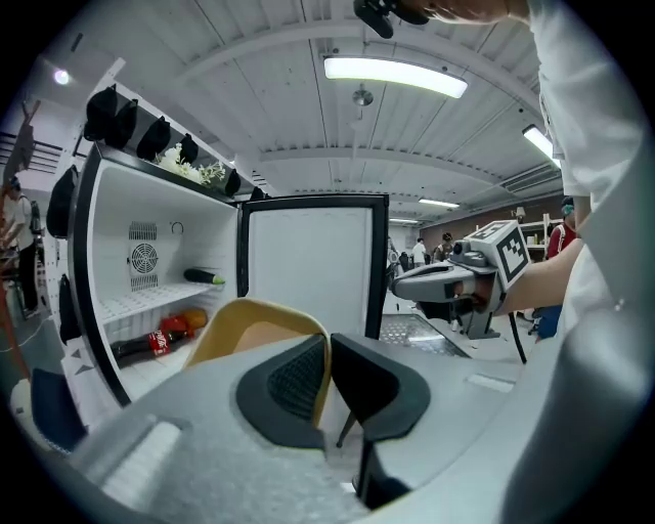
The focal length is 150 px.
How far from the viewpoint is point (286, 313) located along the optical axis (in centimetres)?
12.3

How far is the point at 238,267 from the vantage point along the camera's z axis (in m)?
0.44

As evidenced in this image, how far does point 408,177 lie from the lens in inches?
128.15

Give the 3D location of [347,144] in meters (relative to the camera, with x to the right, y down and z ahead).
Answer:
(0.363, -2.087, 2.414)

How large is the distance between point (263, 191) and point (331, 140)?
1578 mm

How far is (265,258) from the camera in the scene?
16.98 inches

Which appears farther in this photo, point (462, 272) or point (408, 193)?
point (408, 193)

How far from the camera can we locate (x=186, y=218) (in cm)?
41.6

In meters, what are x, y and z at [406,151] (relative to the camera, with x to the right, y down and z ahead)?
(1.500, -2.043, 2.387)

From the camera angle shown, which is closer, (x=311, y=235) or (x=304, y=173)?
(x=311, y=235)

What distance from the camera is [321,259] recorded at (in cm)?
40.1

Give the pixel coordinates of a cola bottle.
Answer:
(148, 343)

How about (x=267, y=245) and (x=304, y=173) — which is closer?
(x=267, y=245)

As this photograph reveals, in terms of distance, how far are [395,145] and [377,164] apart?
648 millimetres

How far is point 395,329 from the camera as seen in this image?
0.90 meters

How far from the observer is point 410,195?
13.800 feet

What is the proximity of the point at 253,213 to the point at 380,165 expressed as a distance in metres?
3.41

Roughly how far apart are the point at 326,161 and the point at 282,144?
0.95 metres
